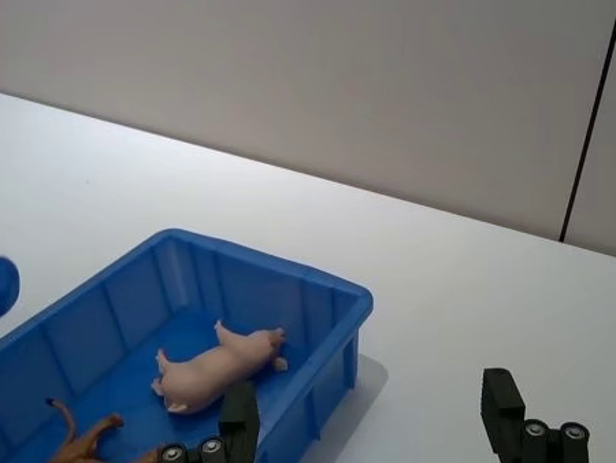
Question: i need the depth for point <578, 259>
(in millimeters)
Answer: I'd estimate 481 millimeters.

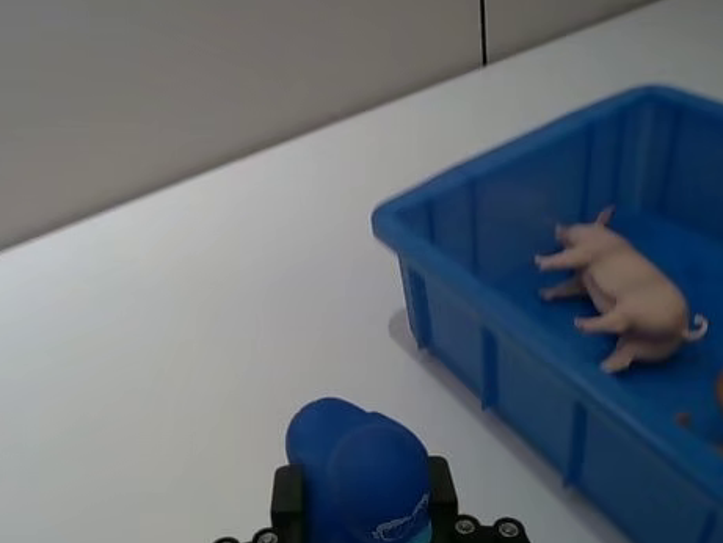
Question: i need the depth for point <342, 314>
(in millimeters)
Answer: I'd estimate 327 millimeters.

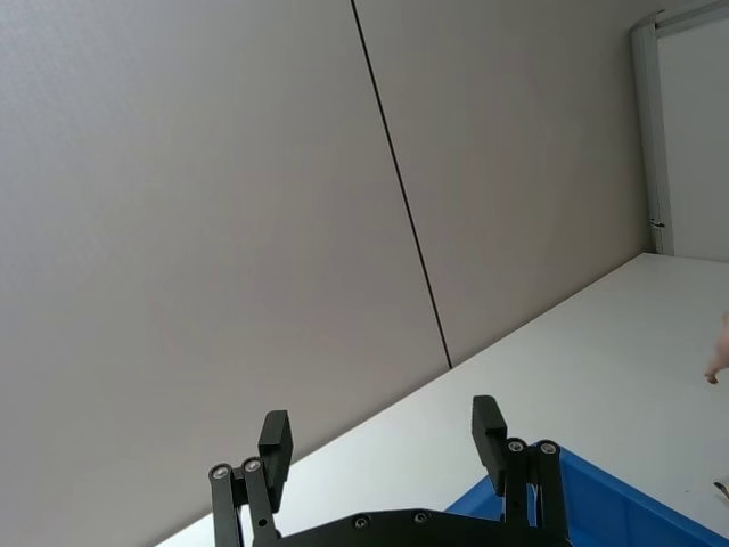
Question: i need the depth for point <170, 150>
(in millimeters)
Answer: I'd estimate 423 millimeters.

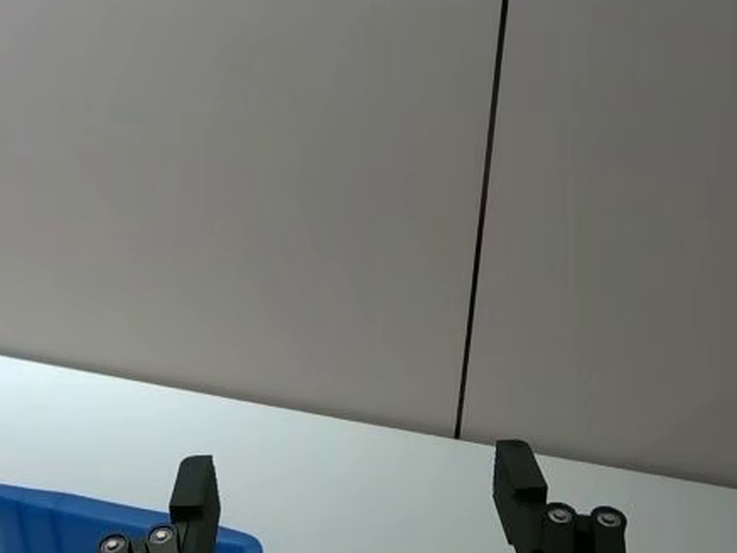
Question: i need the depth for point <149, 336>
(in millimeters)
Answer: I'd estimate 628 millimeters.

